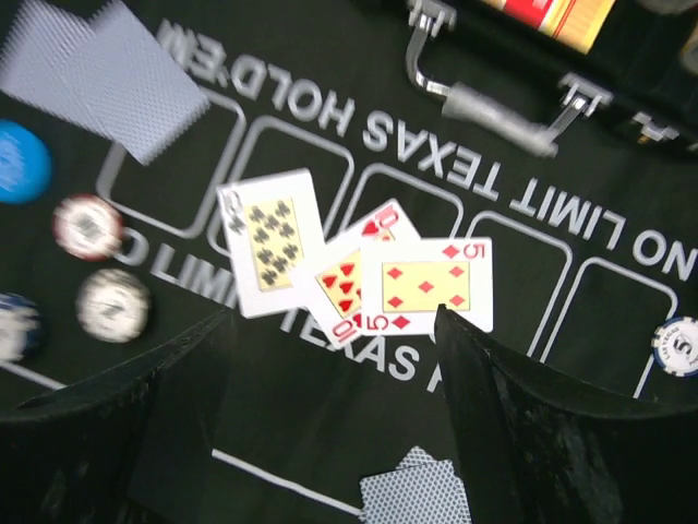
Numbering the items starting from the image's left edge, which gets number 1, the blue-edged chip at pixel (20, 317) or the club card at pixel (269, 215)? The blue-edged chip.
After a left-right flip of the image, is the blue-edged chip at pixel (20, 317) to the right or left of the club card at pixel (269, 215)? Right.
